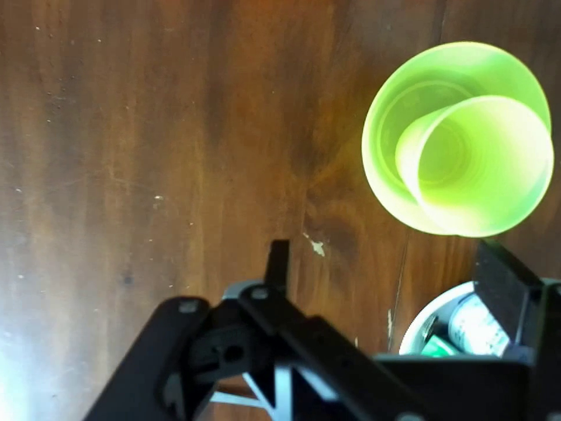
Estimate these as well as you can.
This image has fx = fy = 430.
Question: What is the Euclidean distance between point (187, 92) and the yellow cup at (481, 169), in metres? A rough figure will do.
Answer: ~0.21 m.

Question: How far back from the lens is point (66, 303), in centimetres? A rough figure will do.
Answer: ~35 cm.

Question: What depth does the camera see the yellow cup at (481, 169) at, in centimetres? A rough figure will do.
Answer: ~30 cm.

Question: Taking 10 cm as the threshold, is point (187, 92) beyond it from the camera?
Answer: Yes.

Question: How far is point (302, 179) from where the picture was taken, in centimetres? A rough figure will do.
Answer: ~32 cm.

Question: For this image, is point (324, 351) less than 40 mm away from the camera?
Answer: No.

